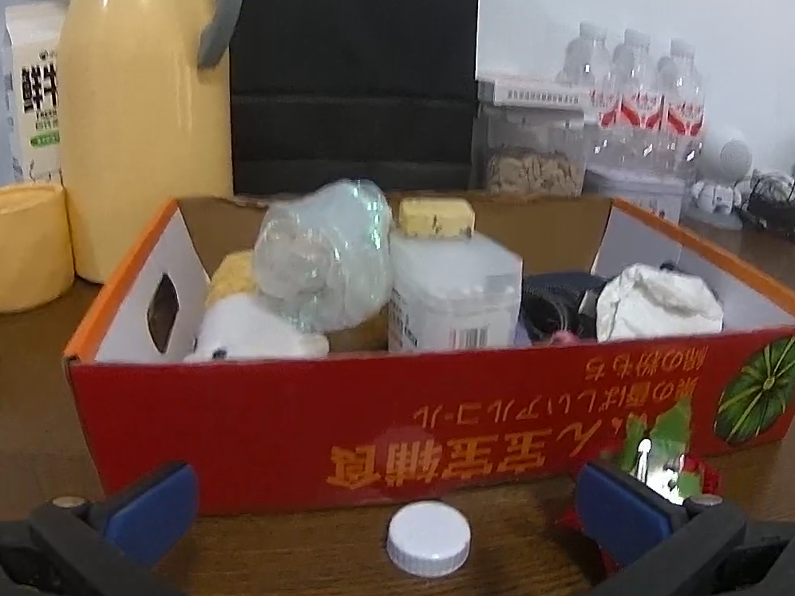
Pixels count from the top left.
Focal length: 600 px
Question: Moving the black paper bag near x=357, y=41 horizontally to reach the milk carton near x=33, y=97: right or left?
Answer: Left

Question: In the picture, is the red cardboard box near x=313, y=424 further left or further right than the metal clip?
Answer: Left

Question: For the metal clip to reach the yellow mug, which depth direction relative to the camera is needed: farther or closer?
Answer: Farther

